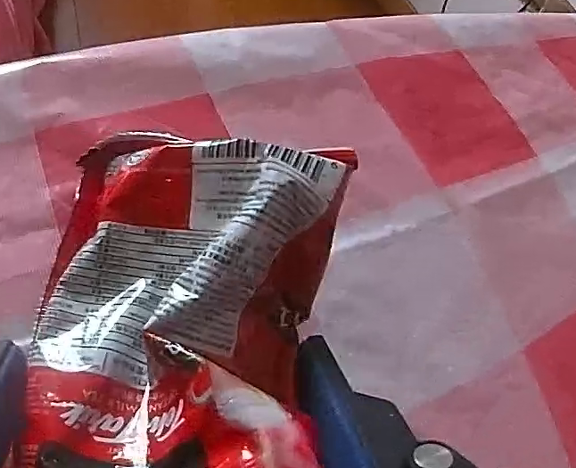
The spot at <333, 301> nearer to the lens than the spot at <322, 365>? Answer: no
Is the spot at <398, 449> or is the spot at <83, 285> the farther one from the camera? Answer: the spot at <83, 285>
Q: distance between the spot at <152, 431> and the spot at <492, 206>? Answer: 0.134 m
